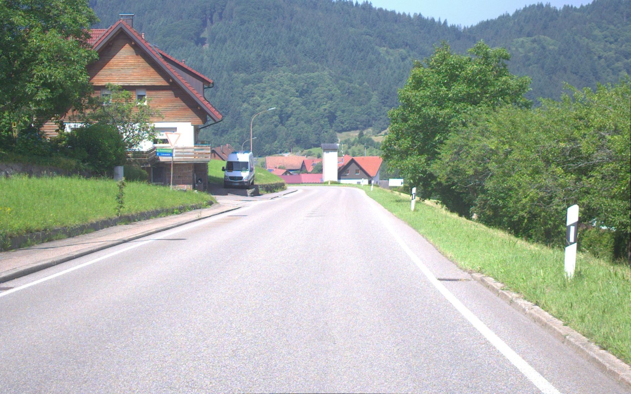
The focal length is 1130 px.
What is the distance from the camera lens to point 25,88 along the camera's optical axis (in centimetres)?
5374

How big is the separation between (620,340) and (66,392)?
448 cm

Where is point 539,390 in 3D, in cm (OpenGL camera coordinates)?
(163, -142, -813)

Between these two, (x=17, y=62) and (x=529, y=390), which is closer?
(x=529, y=390)

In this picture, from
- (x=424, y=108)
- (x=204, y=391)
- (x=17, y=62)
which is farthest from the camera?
(x=424, y=108)

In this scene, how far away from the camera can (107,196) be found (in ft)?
111

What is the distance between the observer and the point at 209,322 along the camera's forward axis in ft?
38.5

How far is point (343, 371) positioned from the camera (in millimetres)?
8812

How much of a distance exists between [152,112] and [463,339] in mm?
58241

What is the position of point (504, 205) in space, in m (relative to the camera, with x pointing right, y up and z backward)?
(8.88, -0.57, -52.28)

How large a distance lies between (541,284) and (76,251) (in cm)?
1117

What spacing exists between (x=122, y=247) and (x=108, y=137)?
36548mm

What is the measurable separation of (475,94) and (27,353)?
4787cm

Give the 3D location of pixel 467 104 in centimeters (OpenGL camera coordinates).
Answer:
(755, 429, -5504)

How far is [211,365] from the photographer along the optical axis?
9168 mm

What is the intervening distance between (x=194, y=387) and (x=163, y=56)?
69.0 m

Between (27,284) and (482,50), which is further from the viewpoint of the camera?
(482,50)

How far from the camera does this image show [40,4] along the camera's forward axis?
178 feet

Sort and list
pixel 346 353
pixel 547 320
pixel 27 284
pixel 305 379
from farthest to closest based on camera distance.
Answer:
pixel 27 284 > pixel 547 320 > pixel 346 353 > pixel 305 379

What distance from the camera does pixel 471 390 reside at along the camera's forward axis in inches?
318

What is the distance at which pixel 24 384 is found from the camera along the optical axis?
8286mm

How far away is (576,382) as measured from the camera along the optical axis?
8503mm

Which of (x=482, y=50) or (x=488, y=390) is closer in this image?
(x=488, y=390)
